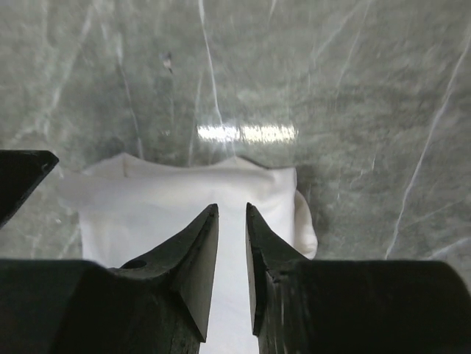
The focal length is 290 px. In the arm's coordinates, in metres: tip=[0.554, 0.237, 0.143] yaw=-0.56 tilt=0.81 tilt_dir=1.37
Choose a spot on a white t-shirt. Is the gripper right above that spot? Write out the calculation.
White t-shirt: pixel (147, 206)
Where the gripper would land: (276, 184)
Error right in the image ≈ -0.150 m
Error up in the image ≈ -0.036 m
Image right, in the arm's axes = (cos(yaw), sin(yaw)) = (cos(-0.56), sin(-0.56)) = (0.847, -0.531)
Image up, in the arm's axes = (-sin(yaw), cos(yaw)) = (0.531, 0.847)
Move = error right × image right + error up × image up = -0.150 × (0.847, -0.531) + (-0.036) × (0.531, 0.847) = (-0.146, 0.049) m
Target = tip + move = (0.554, 0.237) + (-0.146, 0.049) = (0.408, 0.286) m
Distance to move = √((-0.146)² + 0.049²) = 0.154 m
Lined up (within 0.02 m)? 0.154 ≥ 0.02, so no
